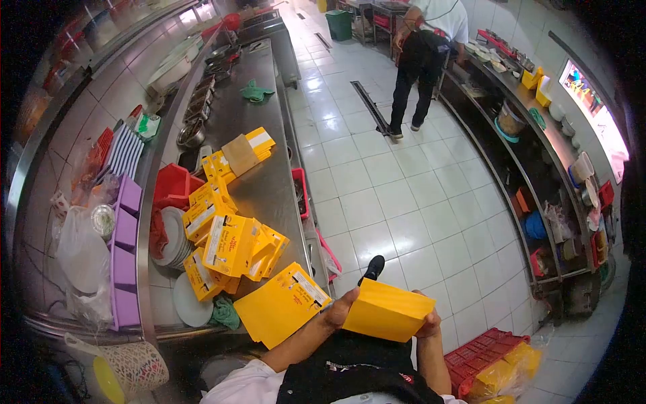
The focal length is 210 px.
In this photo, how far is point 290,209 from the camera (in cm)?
76.1

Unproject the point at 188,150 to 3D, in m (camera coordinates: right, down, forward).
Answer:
(-0.724, -0.301, 0.916)

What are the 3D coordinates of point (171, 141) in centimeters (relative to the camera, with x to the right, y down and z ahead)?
(-86.7, -36.9, 91.1)

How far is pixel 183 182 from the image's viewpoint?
0.671 m

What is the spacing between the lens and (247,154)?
84.7 cm

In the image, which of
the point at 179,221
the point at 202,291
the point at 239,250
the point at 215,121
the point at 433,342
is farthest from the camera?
the point at 215,121

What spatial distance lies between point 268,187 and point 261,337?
0.582m

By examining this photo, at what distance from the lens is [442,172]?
1.631 meters

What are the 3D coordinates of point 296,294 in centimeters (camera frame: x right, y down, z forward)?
(-8.2, 27.9, 61.1)

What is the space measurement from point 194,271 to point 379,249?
122.2 cm

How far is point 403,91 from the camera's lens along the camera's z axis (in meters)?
1.419

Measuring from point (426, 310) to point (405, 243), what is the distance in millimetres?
1216

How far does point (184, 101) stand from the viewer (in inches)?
42.00

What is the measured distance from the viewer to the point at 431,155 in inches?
68.81

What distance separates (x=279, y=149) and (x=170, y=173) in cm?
47.7

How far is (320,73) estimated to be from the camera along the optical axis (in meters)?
2.443

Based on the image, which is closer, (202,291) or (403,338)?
(403,338)

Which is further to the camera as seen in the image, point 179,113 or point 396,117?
point 396,117

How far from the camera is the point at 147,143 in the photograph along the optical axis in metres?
0.467

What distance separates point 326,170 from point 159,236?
140.1 cm

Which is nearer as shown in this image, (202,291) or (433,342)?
(433,342)

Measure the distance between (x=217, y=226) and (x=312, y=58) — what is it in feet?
10.622

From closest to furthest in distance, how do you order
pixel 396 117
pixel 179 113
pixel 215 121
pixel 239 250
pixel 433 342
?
pixel 433 342 < pixel 239 250 < pixel 179 113 < pixel 215 121 < pixel 396 117
